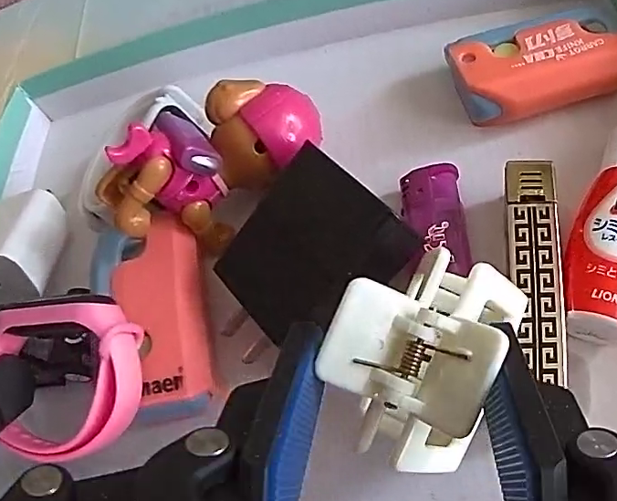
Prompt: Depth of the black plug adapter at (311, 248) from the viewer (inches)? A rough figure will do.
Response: approx. 6 inches

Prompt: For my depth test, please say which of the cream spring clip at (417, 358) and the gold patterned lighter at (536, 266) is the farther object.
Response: the gold patterned lighter

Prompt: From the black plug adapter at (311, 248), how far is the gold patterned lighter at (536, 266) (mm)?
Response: approx. 64 millimeters

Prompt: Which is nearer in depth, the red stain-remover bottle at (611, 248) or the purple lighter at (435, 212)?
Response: the red stain-remover bottle

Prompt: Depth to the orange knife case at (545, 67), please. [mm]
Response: approx. 178 millimeters

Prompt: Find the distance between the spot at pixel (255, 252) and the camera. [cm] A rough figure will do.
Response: approx. 17 centimeters

